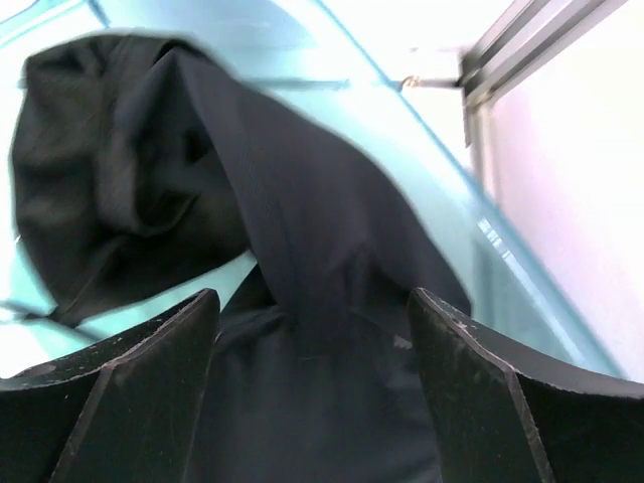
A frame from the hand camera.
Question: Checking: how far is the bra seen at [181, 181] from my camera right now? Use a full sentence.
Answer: The distance between the lens and the bra seen at [181, 181] is 17.9 cm.

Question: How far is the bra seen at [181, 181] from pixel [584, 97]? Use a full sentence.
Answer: The vector from the bra seen at [181, 181] to pixel [584, 97] has a length of 21.5 cm.

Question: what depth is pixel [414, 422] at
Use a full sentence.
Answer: Pixel [414, 422] is at a depth of 20.1 cm.

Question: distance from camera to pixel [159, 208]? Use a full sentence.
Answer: Pixel [159, 208] appears at a camera distance of 17.9 cm.

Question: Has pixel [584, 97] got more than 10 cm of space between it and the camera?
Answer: Yes.

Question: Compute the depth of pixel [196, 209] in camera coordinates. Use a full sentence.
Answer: The distance from the camera to pixel [196, 209] is 18.3 cm.

